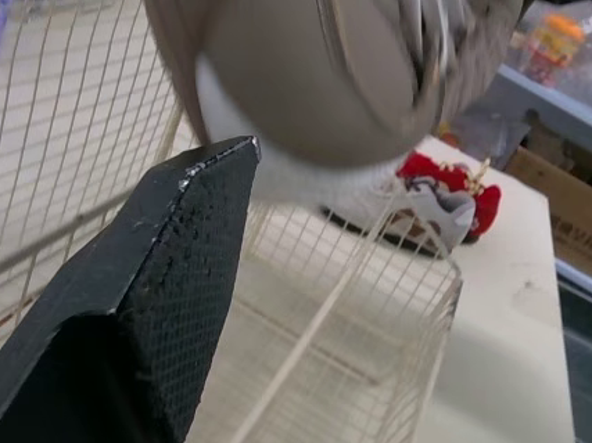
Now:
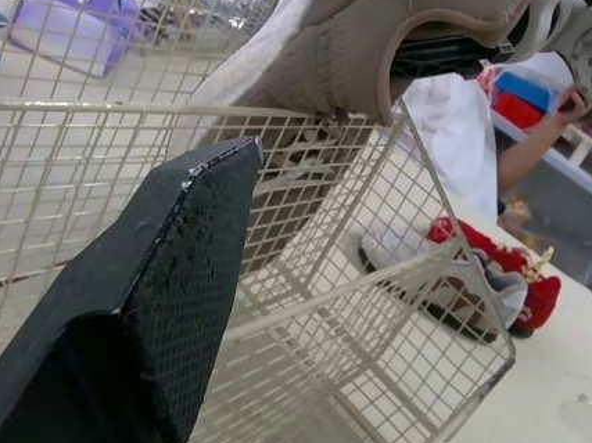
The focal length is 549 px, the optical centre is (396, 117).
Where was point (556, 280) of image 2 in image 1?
[496, 188]
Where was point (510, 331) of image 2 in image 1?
[463, 243]
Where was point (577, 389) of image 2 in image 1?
[523, 277]
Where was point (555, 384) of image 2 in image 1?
[505, 278]
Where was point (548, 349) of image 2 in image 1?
[492, 246]
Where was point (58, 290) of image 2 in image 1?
on the gripper
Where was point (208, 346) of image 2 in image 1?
on the gripper
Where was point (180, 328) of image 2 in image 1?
on the gripper
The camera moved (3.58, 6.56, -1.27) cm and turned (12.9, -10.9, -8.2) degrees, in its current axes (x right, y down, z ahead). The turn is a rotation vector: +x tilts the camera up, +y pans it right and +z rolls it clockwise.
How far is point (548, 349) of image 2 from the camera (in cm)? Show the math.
Match in image 1: (492, 246)
Lens distortion: small
Without the rotation = (492, 246) rotated by (-12.9, 10.9, 8.2) degrees = (587, 420)
Shift in y = 420 - 349 = 71 px
Pixels from centre = 420 - 117 = 303 px
Depth = (focal length * move down - pixels from centre * move ahead) / shift = (549 * 6.56 - 303 * (-1.27)) / 71 = (3601.44 - (-384.81)) / 71 = 3986.25 / 71 = 56.1 cm
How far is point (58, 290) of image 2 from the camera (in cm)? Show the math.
Match in image 1: it moves with the camera, so can't triangulate
Depth by eye ≈ 5.9 cm
